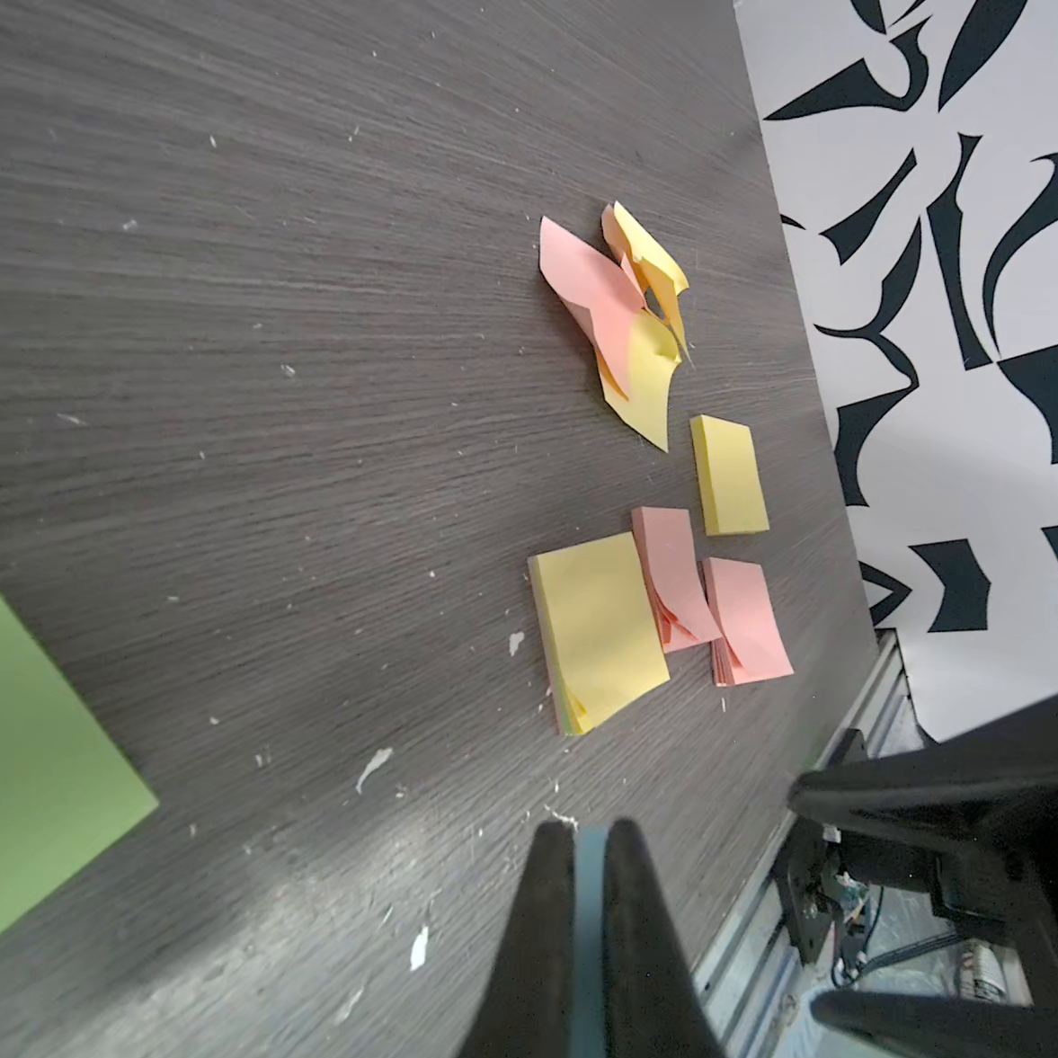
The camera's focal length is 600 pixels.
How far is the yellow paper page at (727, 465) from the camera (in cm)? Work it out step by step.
Real size ≈ 7.7 cm
Edges: (721, 419), (738, 533)
Apparent size = √((738 − 721)² + (533 − 419)²) = 115 px
Distance from the camera = focal length × real size ÷ apparent size = 600 × 7.7 ÷ 115 = 40.2 cm
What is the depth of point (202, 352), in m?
0.18
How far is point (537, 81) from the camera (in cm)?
33.6
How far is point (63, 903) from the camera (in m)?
0.14
